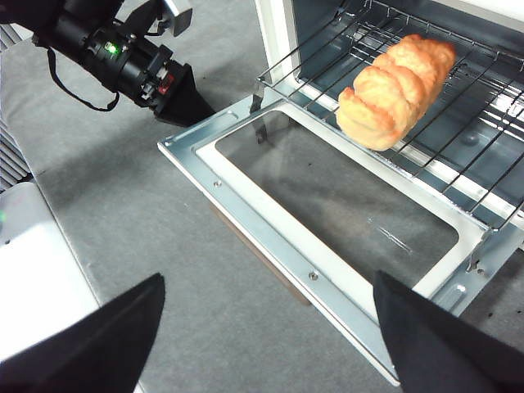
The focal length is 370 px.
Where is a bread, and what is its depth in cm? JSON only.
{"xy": [395, 90], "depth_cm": 28.1}
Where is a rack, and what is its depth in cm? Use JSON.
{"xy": [464, 149], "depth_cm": 35.3}
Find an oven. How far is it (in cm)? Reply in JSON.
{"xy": [333, 210], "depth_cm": 36.9}
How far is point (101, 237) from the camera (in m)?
0.399
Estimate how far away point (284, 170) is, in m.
0.406
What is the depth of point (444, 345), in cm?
8.0
